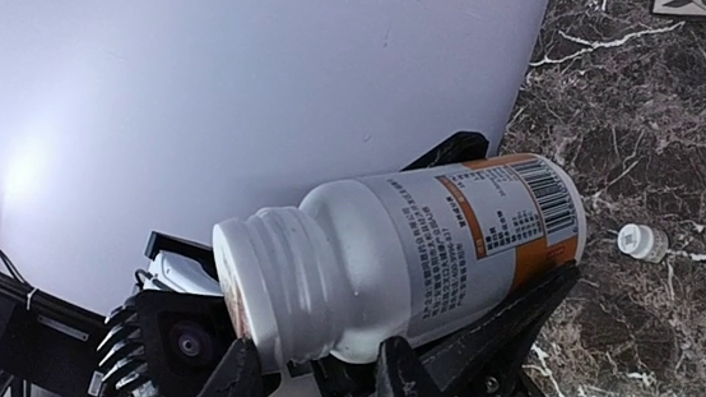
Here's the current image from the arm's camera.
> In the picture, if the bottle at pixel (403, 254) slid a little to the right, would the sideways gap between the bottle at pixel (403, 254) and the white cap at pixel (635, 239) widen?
no
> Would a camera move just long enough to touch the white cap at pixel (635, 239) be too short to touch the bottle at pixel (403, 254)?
no
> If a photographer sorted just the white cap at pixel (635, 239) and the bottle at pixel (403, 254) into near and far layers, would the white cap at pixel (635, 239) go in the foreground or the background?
the background
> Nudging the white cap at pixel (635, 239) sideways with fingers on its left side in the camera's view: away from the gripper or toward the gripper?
away from the gripper
